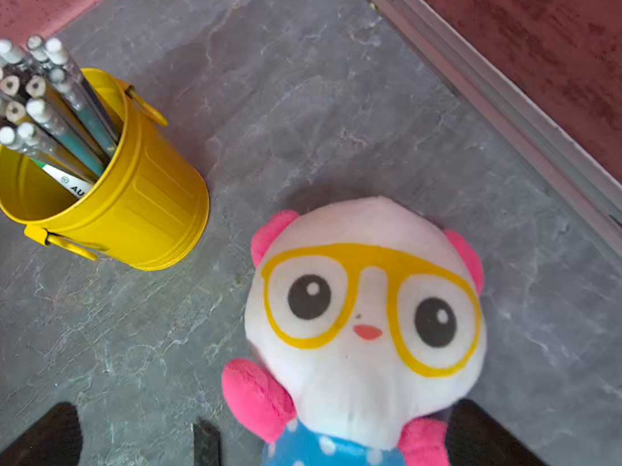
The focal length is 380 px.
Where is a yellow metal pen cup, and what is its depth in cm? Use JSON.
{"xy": [138, 219], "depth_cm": 23.7}
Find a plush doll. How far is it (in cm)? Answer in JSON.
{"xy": [364, 318], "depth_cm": 17.1}
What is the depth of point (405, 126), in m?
0.284
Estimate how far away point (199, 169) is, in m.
0.325
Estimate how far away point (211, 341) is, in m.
0.272
